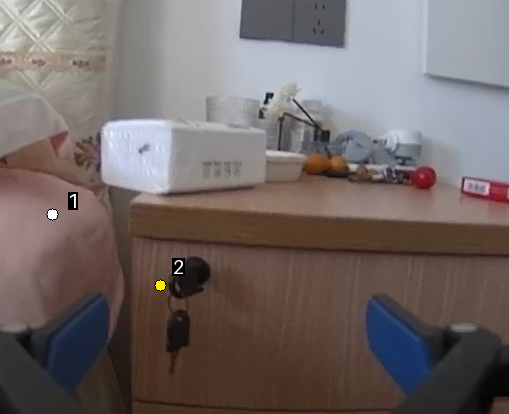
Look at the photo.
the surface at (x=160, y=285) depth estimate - 0.374 metres
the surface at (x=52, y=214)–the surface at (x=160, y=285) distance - 0.168 metres
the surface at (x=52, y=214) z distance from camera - 0.470 metres
